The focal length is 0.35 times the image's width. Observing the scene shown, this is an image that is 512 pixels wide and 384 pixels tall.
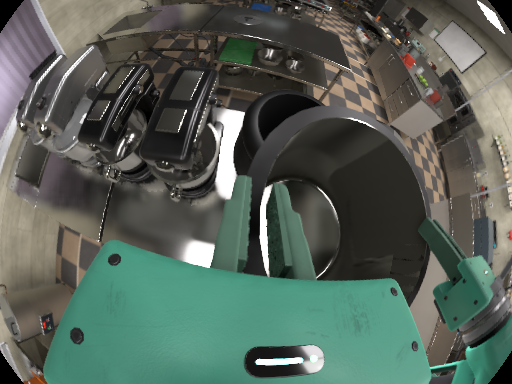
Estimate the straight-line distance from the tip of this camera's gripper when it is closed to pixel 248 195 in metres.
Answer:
0.043

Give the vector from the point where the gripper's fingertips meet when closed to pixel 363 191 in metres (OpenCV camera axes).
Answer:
(0.185, 0.007, 0.132)

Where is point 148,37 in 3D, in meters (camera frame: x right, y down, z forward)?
(-1.000, -1.437, 1.035)

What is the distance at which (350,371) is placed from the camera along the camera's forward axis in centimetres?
2.4

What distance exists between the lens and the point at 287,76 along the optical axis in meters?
1.338

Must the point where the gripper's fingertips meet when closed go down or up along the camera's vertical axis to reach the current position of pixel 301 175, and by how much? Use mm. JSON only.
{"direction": "up", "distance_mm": 25}

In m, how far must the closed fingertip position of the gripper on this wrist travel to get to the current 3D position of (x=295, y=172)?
0.210

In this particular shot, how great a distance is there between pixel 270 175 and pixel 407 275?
25.6 centimetres

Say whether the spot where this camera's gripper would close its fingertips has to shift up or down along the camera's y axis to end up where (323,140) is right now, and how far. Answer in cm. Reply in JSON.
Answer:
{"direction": "up", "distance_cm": 5.8}

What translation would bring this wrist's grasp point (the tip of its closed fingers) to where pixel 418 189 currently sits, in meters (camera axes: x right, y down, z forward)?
(0.214, 0.005, 0.027)

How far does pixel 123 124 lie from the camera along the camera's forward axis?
0.392 metres

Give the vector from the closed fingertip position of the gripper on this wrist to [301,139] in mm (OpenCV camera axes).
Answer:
(48, -50, 43)

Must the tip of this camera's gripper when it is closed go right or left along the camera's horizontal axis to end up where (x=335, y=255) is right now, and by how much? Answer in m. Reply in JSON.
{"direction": "right", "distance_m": 0.168}

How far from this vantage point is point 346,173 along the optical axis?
0.285 m

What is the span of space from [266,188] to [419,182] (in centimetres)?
27.0

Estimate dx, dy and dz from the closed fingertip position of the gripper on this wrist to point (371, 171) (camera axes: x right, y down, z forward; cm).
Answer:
(17.5, -2.4, 9.3)

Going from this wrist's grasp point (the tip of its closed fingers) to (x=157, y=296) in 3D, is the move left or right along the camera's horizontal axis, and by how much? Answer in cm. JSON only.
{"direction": "left", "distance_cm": 2.6}

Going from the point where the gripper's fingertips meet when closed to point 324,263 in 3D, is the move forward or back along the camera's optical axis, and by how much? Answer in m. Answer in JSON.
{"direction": "forward", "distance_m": 0.195}

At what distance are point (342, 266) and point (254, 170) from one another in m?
0.290

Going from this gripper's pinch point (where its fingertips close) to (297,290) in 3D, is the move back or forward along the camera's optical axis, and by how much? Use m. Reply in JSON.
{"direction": "back", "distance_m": 0.101}
